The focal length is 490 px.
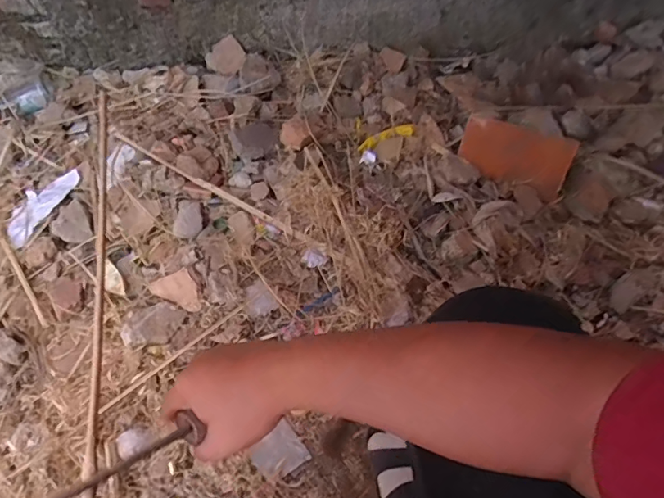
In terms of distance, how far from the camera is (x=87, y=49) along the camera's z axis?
113.4 centimetres

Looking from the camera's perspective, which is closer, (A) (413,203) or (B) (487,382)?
(B) (487,382)

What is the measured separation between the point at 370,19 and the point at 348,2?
0.230ft

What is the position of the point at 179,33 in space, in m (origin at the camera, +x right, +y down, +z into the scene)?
(-0.358, -0.504, 1.134)

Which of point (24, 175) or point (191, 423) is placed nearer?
point (191, 423)

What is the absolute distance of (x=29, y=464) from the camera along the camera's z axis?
718 mm

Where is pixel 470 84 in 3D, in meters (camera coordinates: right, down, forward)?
(0.322, -0.383, 1.148)

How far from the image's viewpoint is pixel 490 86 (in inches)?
47.57

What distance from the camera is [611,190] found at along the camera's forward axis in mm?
894

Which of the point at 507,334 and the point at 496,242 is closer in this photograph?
the point at 507,334

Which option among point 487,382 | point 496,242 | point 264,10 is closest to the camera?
point 487,382

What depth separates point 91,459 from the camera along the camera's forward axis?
369 millimetres

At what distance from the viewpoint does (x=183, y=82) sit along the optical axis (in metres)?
1.101

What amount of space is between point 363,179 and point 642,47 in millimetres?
866

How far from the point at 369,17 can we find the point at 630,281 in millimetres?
791

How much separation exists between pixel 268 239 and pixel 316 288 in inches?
5.09

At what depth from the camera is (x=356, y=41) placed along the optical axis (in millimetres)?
1185

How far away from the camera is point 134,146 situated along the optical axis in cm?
99.1

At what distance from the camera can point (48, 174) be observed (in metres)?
1.017

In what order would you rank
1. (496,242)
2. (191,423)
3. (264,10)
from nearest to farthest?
1. (191,423)
2. (496,242)
3. (264,10)

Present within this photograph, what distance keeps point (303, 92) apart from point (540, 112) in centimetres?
50.2

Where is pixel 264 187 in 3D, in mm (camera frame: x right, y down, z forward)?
(-134, -119, 952)

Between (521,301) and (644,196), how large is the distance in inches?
26.94
